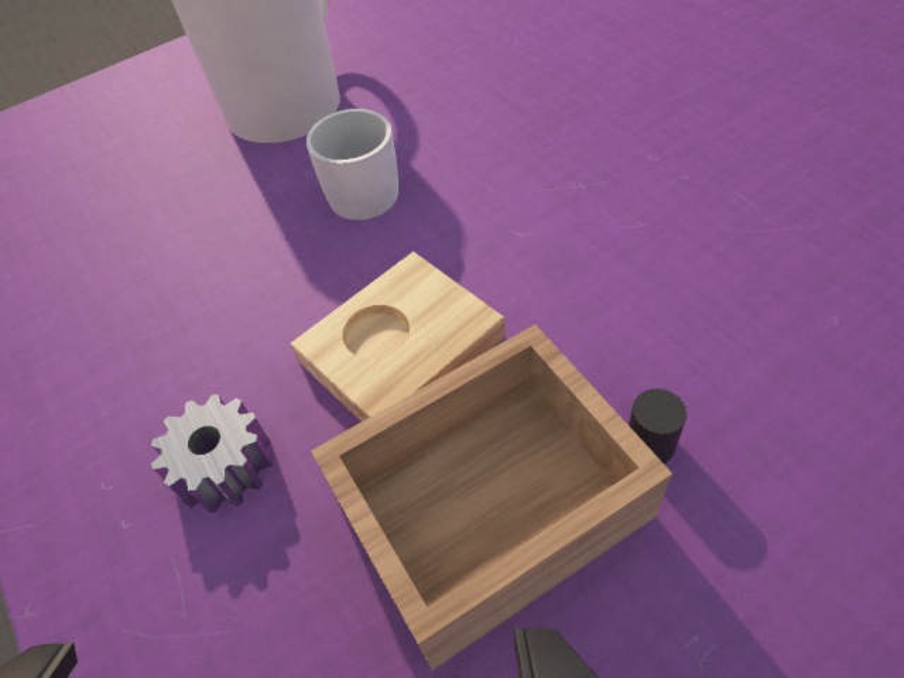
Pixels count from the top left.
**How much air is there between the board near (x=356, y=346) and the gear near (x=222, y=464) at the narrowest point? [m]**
0.031m

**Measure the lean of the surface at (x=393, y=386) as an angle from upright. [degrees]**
90°

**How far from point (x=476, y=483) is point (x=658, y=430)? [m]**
0.068m

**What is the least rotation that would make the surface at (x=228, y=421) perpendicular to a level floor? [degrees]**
90°

